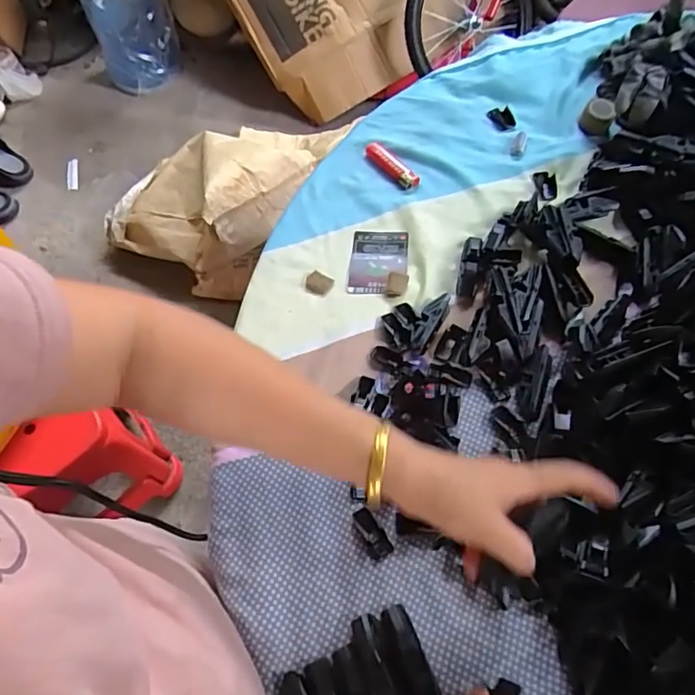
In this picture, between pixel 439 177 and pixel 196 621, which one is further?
pixel 439 177

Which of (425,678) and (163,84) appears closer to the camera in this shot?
(425,678)

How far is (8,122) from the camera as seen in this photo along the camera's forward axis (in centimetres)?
214.3

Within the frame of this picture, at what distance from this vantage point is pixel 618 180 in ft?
1.961

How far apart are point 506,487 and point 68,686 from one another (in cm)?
25.0

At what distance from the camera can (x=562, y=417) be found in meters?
0.473

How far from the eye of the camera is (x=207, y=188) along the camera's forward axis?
128.6 centimetres

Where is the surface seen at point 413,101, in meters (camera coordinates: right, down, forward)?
(0.087, -0.328, 0.714)

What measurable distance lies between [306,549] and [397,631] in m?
0.098

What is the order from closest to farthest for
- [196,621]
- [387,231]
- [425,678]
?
[196,621]
[425,678]
[387,231]

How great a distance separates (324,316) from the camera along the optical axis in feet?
1.820

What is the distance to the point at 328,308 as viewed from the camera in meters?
0.560

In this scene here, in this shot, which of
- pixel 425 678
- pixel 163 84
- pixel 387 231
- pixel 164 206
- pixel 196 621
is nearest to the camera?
pixel 196 621

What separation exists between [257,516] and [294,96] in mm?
1875

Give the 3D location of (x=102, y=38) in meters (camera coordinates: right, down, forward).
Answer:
(-0.928, -1.172, 2.037)

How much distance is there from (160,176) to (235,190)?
441 mm

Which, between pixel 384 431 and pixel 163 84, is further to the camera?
pixel 163 84

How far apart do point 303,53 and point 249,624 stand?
199.4 centimetres

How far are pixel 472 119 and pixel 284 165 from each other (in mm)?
835

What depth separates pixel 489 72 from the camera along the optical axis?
0.749 meters

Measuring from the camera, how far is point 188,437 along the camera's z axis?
4.407 ft

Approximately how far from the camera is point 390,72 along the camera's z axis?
2060 mm

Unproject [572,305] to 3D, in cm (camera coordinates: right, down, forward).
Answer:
(22.8, -4.3, 54.4)
